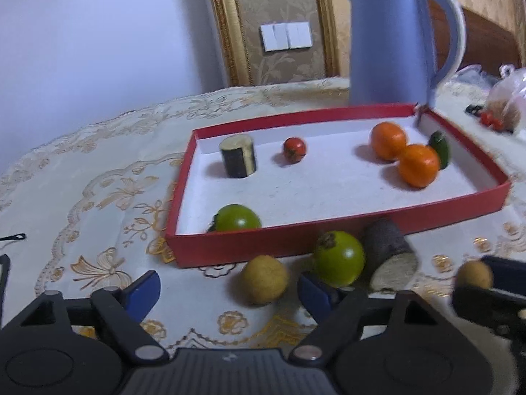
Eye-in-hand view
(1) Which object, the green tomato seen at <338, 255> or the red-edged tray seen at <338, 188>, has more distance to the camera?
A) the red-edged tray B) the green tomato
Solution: A
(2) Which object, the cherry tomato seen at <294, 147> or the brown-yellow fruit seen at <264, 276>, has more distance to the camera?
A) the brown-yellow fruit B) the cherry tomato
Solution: B
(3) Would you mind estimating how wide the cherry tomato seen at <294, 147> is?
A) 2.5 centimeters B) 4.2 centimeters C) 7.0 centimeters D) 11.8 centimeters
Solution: A
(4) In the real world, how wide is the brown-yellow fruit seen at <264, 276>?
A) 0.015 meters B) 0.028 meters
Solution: B
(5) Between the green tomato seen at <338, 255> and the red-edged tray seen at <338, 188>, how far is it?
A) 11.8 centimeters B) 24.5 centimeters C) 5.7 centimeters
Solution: A
